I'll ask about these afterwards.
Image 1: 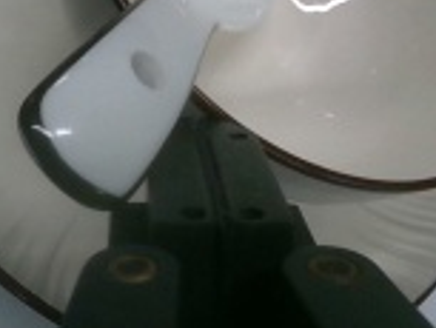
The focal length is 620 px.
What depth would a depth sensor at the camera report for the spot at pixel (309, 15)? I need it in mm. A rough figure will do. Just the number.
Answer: 183
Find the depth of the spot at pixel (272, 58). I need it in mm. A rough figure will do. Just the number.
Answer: 182
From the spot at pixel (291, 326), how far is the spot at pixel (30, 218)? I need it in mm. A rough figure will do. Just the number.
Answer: 90
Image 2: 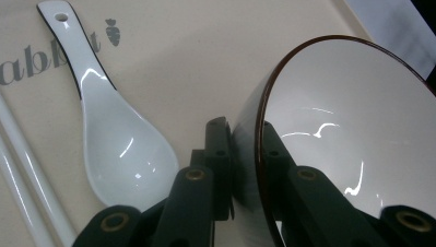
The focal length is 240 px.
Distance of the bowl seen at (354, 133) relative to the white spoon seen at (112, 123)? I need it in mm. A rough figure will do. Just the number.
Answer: 162
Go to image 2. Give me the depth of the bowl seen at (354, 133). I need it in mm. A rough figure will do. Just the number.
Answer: 170
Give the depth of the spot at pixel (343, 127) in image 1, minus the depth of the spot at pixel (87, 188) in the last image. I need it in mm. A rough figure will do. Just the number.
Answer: 47
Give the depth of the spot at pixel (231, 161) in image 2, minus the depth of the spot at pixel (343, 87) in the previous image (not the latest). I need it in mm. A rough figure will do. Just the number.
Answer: -94
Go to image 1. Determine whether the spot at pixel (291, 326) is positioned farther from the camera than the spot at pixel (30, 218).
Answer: Nope
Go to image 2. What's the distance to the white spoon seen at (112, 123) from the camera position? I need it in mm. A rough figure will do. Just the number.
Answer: 132
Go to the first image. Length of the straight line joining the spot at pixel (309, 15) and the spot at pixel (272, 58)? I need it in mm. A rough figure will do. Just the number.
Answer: 16
